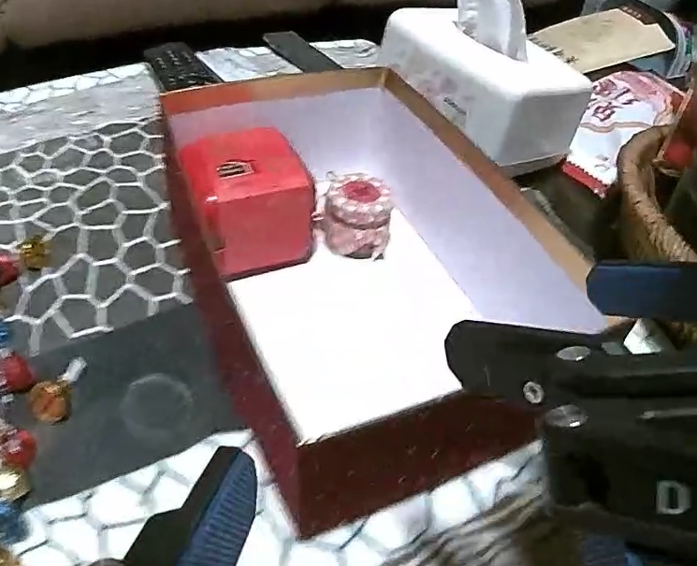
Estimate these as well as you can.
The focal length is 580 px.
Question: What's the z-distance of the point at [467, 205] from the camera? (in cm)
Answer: 34.1 centimeters

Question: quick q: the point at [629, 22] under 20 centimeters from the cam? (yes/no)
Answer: no

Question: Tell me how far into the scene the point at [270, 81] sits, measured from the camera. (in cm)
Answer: 35.9 centimeters

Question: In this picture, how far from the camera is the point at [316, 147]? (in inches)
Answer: 16.0 inches

